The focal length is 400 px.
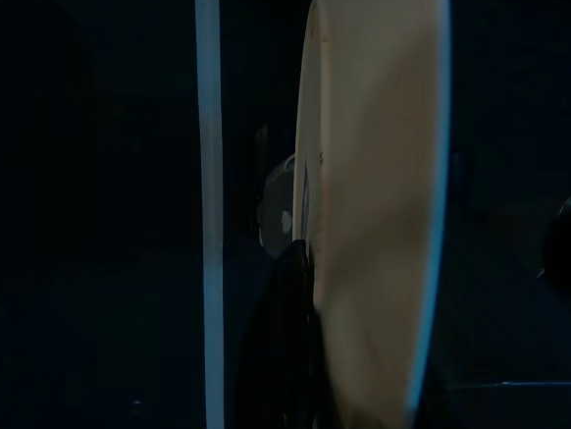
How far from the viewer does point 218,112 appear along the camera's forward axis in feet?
1.85

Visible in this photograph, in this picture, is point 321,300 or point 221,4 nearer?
point 321,300

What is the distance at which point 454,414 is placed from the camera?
0.06 metres

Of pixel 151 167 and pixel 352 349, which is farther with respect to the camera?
pixel 151 167

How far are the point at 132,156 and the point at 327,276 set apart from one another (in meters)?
0.54

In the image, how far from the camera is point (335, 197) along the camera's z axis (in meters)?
0.07

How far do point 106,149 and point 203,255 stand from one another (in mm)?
201

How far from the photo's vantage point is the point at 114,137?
54.9cm

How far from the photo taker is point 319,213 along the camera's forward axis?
0.262ft

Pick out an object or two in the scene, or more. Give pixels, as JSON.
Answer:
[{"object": "thin light strip", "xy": [207, 177]}, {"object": "pale vertical panel", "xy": [373, 215]}]

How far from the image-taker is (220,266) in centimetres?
59.4

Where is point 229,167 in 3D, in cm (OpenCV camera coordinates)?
(-8.2, -6.9, 57.9)

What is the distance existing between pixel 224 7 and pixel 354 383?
0.57 meters

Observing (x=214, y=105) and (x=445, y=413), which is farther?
(x=214, y=105)

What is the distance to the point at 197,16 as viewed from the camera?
53.6 cm

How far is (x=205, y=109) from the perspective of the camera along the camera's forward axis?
1.846 ft

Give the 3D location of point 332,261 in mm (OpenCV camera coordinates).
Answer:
(8, 8, 72)
